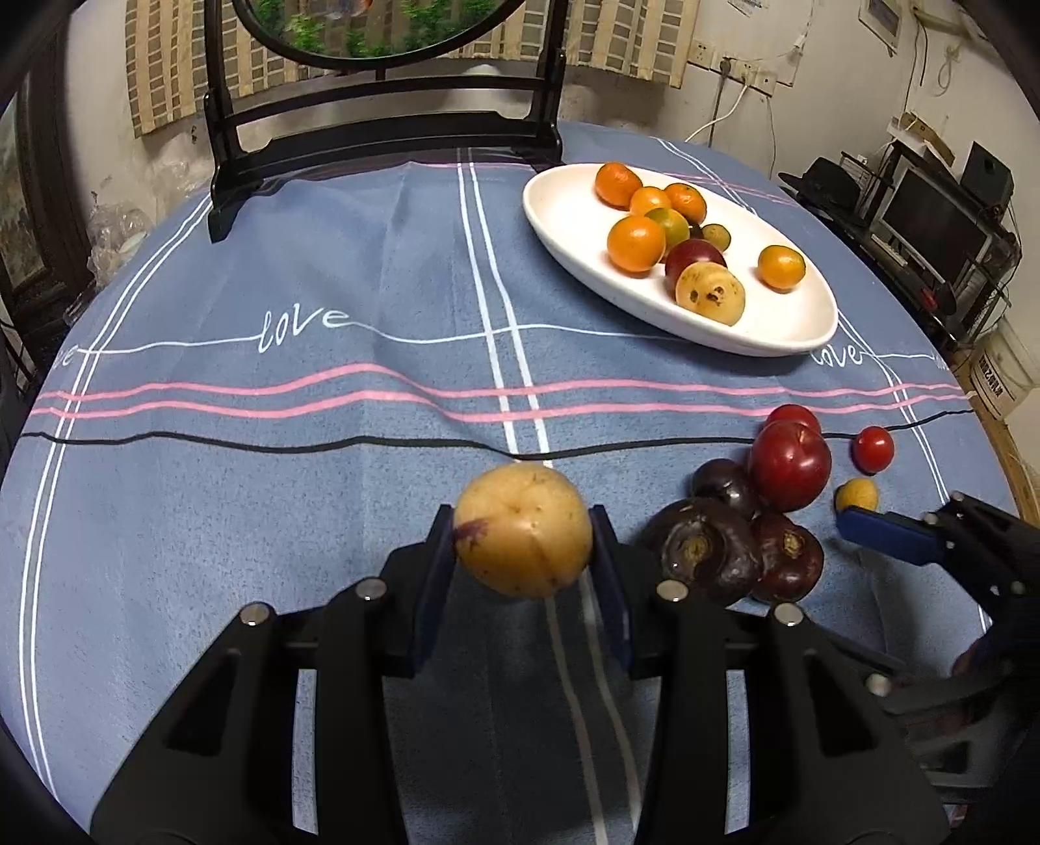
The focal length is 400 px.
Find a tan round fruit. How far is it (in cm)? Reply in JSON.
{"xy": [524, 530], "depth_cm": 9.8}
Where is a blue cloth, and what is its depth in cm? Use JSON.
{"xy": [260, 455], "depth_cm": 15.0}
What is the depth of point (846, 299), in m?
0.285
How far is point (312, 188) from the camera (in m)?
0.311
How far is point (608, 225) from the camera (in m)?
0.290
